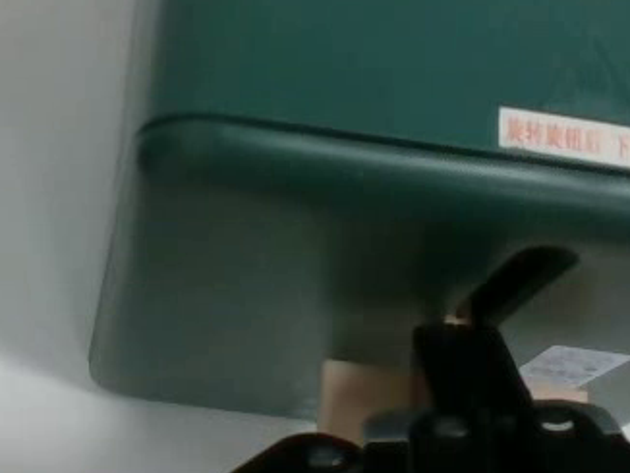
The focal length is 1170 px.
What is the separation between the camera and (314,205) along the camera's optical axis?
0.155 metres

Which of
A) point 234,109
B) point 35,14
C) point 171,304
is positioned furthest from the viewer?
point 35,14

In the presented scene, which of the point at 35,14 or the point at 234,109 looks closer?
the point at 234,109

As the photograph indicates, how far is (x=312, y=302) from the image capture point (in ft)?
0.639

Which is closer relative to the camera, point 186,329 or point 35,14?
point 186,329

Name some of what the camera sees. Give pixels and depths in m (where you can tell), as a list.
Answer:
- lever knob [350,389]
- toaster [426,43]: 0.157 m

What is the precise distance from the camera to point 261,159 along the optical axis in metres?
0.148

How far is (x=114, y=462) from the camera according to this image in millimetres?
284

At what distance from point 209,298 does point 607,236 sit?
70 millimetres

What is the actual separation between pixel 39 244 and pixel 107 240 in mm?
17

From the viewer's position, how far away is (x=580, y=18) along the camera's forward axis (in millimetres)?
164

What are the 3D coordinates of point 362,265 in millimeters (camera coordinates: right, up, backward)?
(7, -4, -175)

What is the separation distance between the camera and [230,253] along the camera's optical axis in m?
0.176

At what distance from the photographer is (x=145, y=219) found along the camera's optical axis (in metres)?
0.164

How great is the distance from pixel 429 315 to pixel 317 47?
0.059 meters

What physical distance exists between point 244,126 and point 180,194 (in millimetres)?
13

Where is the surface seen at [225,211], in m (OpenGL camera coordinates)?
(-0.012, 0.003, -0.159)

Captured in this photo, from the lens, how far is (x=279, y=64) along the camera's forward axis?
0.497ft
